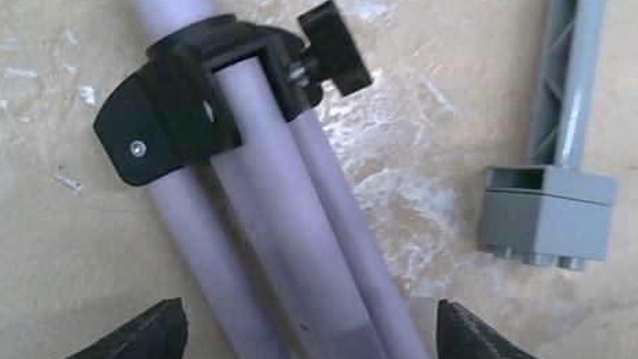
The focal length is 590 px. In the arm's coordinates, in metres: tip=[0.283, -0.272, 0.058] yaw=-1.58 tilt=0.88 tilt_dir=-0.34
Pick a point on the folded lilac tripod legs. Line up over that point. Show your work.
Folded lilac tripod legs: at (295, 278)
Where the gripper would land: (310, 311)
Gap right in the picture ≈ -0.004 m
Gap up in the picture ≈ 0.009 m
Picture right, in the arm's axes = (cos(yaw), sin(yaw)) = (cos(-1.58), sin(-1.58)) = (-0.009, -1.000)
Picture up, in the arm's axes = (-sin(yaw), cos(yaw)) = (1.000, -0.009)
Move = gap right × picture right + gap up × picture up = -0.004 × (-0.009, -1.000) + 0.009 × (1.000, -0.009) = (0.009, 0.004) m
Goal = tip + move = (0.283, -0.272) + (0.009, 0.004) = (0.292, -0.268) m
Distance to move = √(0.009² + 0.004²) = 0.010 m
Already lined up (within 0.02 m)? 0.010 < 0.02, so yes
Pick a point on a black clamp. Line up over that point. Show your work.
Black clamp: at (184, 108)
Where the gripper would land: (310, 311)
Gap right in the picture ≈ -0.030 m
Gap up in the picture ≈ 0.050 m
Picture right, in the arm's axes = (cos(yaw), sin(yaw)) = (cos(-1.58), sin(-1.58)) = (-0.009, -1.000)
Picture up, in the arm's axes = (-sin(yaw), cos(yaw)) = (1.000, -0.009)
Move = gap right × picture right + gap up × picture up = -0.030 × (-0.009, -1.000) + 0.050 × (1.000, -0.009) = (0.050, 0.030) m
Goal = tip + move = (0.283, -0.272) + (0.050, 0.030) = (0.333, -0.242) m
Distance to move = √(0.050² + 0.030²) = 0.058 m
Already lined up (within 0.02 m)? 0.058 ≥ 0.02, so no
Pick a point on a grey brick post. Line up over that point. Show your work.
Grey brick post: at (559, 140)
Where the gripper would land: (310, 311)
Gap right in the picture ≈ 0.097 m
Gap up in the picture ≈ 0.049 m
Picture right, in the arm's axes = (cos(yaw), sin(yaw)) = (cos(-1.58), sin(-1.58)) = (-0.009, -1.000)
Picture up, in the arm's axes = (-sin(yaw), cos(yaw)) = (1.000, -0.009)
Move = gap right × picture right + gap up × picture up = 0.097 × (-0.009, -1.000) + 0.049 × (1.000, -0.009) = (0.048, -0.097) m
Goal = tip + move = (0.283, -0.272) + (0.048, -0.097) = (0.331, -0.369) m
Distance to move = √(0.048² + (-0.097)²) = 0.108 m
Already lined up (within 0.02 m)? 0.108 ≥ 0.02, so no
